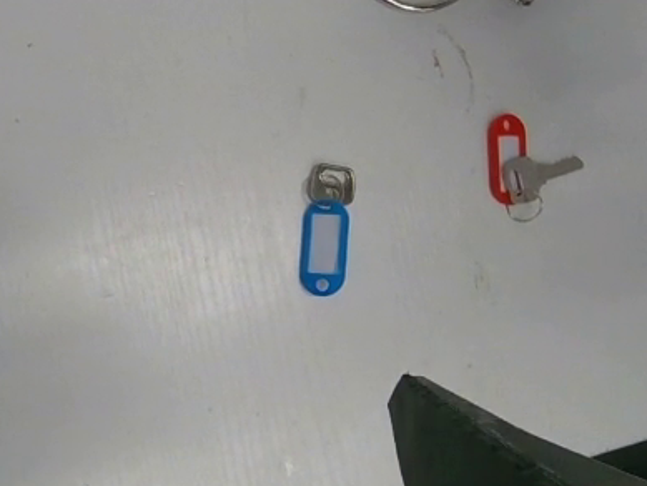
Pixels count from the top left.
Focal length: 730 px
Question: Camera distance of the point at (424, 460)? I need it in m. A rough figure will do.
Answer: 0.13 m

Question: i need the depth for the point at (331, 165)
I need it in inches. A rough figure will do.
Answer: 15 in

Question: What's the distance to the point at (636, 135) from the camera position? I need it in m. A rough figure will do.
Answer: 0.46 m

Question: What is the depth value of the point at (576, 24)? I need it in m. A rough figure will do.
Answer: 0.44 m

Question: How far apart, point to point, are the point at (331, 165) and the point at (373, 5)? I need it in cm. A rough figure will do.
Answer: 9 cm

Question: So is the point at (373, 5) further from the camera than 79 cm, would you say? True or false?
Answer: false

